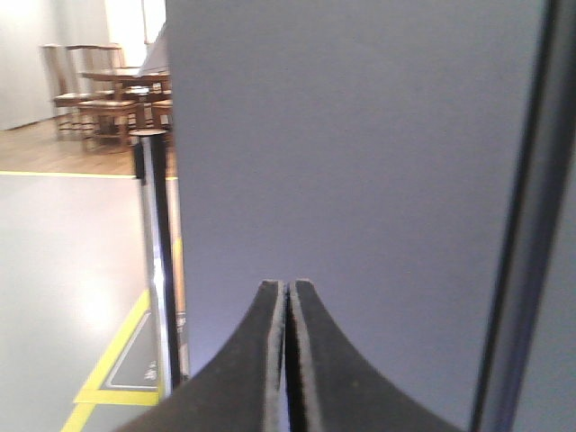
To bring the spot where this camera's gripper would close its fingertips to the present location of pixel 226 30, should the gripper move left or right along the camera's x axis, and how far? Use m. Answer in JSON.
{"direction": "left", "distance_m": 0.072}

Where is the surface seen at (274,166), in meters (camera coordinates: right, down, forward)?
(-0.020, -0.044, 0.553)

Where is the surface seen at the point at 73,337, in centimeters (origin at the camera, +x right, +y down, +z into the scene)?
(-81.4, 50.8, 166.7)

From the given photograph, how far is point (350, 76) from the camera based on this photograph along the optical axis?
50.3cm

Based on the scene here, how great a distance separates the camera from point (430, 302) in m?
0.59

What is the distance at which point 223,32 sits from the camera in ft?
1.64

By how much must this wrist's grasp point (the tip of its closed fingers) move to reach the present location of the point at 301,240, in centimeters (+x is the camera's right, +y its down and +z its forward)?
(1.6, 2.1, 45.7)

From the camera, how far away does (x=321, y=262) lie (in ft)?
1.92

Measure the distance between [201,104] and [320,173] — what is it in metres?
0.17

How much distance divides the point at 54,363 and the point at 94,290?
1.618 ft

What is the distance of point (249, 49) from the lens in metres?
0.51

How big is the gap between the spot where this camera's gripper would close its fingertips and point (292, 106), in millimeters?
427

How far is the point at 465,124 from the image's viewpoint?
0.50 m

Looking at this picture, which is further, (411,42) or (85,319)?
(85,319)

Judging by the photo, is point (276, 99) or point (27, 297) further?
point (27, 297)

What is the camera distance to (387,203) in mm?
548

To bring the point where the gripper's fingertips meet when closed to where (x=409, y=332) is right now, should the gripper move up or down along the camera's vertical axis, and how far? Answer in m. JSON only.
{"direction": "down", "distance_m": 0.149}

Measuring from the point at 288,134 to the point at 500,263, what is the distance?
0.31 meters

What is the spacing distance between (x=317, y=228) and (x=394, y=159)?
131 mm

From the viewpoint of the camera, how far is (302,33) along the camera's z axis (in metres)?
0.49

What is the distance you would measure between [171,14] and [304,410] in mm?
505

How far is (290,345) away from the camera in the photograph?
3.82 inches

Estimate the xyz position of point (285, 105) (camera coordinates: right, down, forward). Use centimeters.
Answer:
(-0.5, -11.4, 52.3)

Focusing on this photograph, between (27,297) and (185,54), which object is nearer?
(185,54)

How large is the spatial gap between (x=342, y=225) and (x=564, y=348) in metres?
0.30
